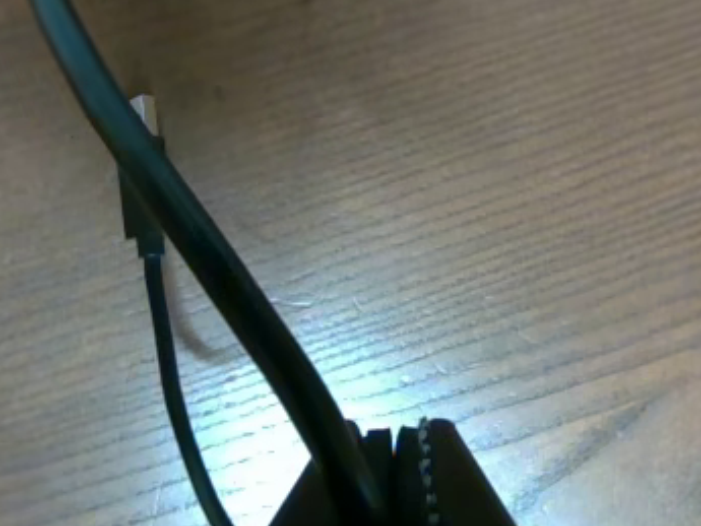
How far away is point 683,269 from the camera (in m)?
0.227

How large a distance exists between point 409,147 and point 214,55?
6.5 cm

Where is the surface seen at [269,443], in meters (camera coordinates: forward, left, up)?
(0.215, 0.025, -0.057)

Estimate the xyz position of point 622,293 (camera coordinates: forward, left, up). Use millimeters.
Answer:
(225, -95, -11)

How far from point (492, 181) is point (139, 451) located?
0.140 meters

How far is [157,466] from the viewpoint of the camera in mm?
211

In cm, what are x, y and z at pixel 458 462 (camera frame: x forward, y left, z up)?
(7.9, -1.3, -2.3)

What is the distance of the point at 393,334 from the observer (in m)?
0.216

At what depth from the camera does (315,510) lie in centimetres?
6.9

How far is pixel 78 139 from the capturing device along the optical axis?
194mm

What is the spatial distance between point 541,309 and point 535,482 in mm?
61

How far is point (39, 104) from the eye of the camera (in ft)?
0.628

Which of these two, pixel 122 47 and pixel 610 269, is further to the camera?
pixel 610 269

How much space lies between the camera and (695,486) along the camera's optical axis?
23.9cm

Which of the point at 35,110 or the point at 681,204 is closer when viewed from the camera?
the point at 35,110

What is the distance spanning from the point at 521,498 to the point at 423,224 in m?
0.102

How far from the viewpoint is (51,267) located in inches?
7.82

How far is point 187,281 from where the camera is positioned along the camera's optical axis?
0.205 m

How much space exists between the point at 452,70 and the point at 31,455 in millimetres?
174

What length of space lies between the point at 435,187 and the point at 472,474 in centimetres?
14.4
